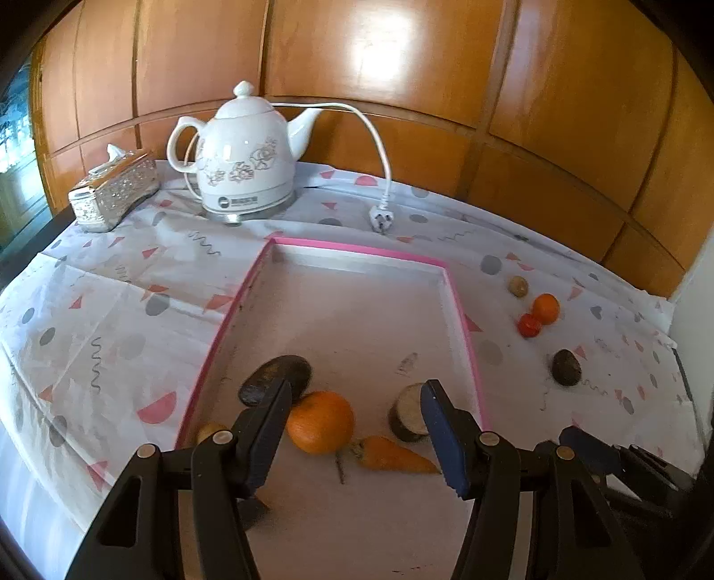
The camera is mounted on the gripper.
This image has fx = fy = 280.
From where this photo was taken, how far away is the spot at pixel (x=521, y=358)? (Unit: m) 0.241 metres
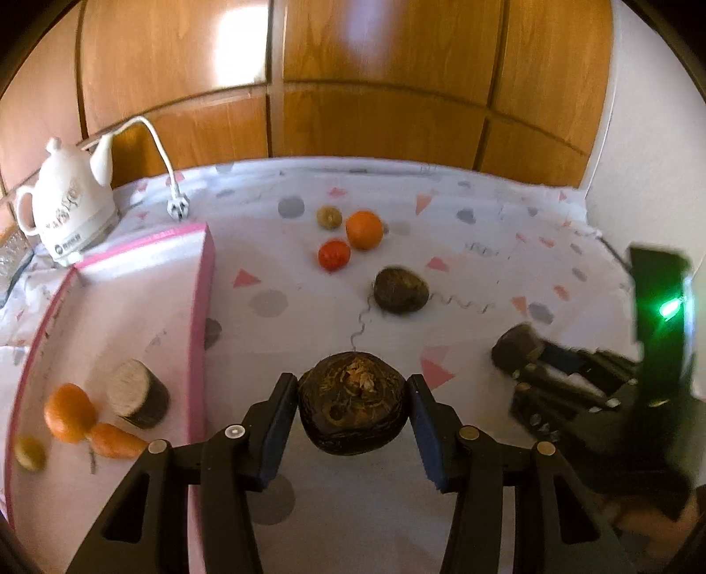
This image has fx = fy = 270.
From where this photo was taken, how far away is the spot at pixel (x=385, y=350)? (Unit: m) 0.182 metres
